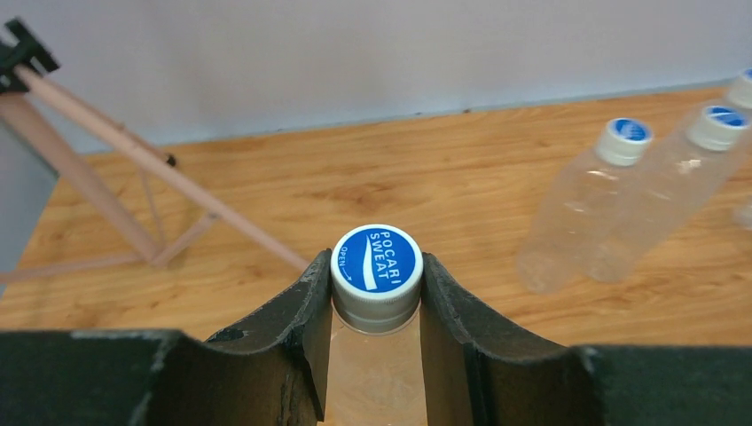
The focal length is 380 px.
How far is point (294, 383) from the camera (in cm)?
6.9
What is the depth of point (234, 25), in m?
0.483
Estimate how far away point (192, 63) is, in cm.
51.4
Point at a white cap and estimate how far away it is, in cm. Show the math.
Position in the image: (377, 256)
Opposite edges: (376, 224), (376, 332)
Size in pixels = 332 - 224 = 108 px
Actual size ≈ 3.5 cm
Distance = focal length * actual size / size in pixels = 380 * 3.5 / 108 = 12.3 cm
